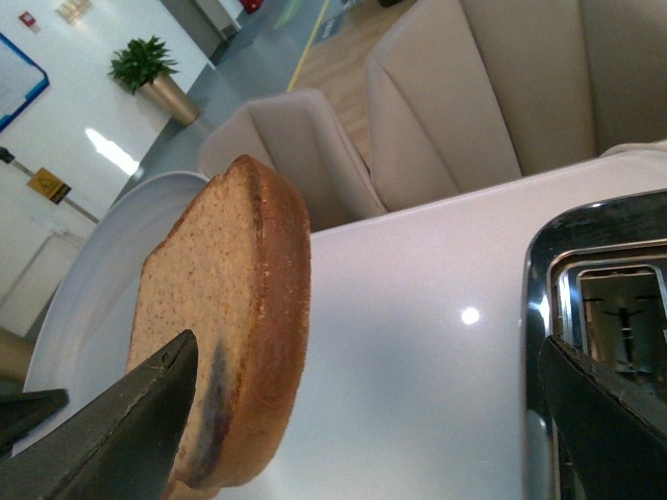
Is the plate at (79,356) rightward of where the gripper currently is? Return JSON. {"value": false}
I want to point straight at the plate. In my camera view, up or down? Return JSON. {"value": "down"}
